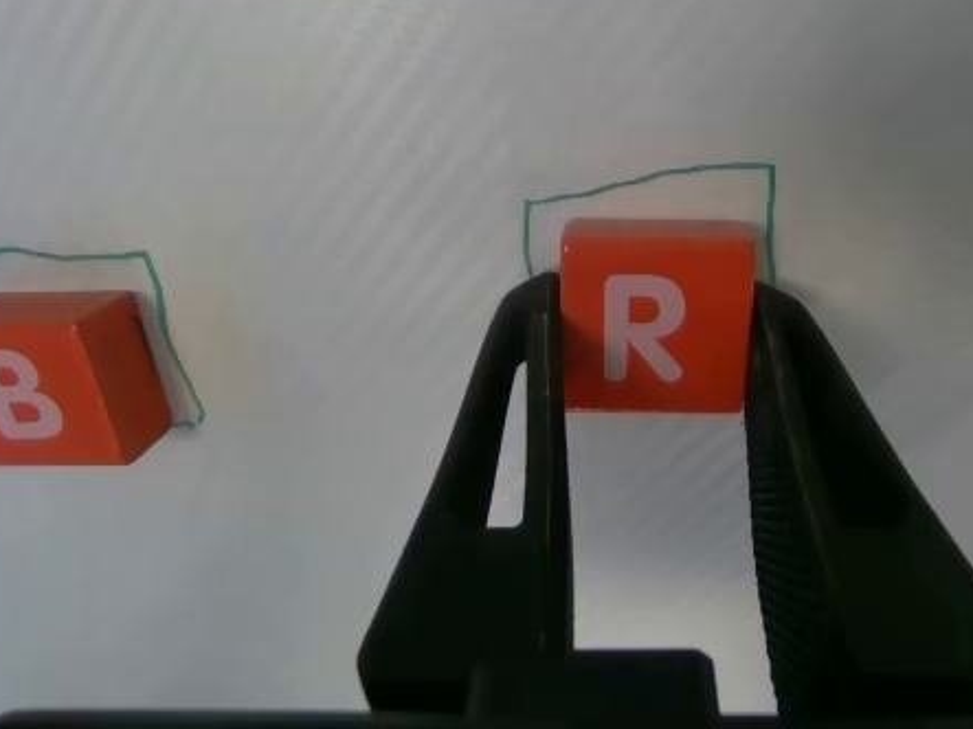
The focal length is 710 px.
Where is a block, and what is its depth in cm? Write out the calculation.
Position in the image: (40, 365)
Opposite edges: (43, 293), (43, 464)
Apparent span = 464 - 293 = 171 px
Physical span ≈ 3.1 cm
Depth = focal length * physical span / apparent span = 710 * 3.1 / 171 = 12.9 cm
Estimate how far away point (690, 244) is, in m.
0.107
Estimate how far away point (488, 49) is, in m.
0.111
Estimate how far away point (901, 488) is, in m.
0.082
